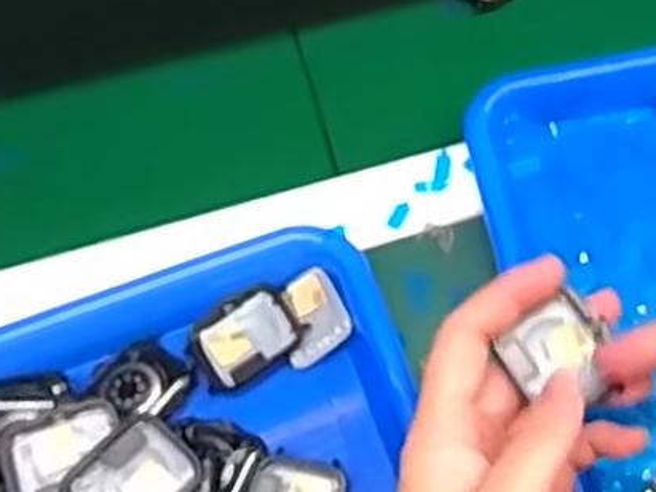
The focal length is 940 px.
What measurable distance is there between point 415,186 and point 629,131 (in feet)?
0.36

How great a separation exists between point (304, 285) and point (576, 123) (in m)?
0.15

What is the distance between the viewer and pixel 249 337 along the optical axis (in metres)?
0.44

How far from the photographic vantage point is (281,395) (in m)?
0.43

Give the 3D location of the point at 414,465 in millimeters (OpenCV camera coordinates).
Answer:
(28, 68, 301)

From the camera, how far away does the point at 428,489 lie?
29.3cm

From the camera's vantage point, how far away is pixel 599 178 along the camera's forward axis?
1.470 ft

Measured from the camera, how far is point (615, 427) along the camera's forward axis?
1.078ft

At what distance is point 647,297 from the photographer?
0.41 m

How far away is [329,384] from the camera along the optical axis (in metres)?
0.43

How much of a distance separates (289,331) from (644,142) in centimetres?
19.3

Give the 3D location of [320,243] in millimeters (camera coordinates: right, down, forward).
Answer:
(-1, -1, 434)

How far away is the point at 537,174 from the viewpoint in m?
0.45

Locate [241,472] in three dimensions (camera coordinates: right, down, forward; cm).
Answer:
(-3.1, 9.2, 41.1)

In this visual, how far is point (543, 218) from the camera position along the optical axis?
443mm
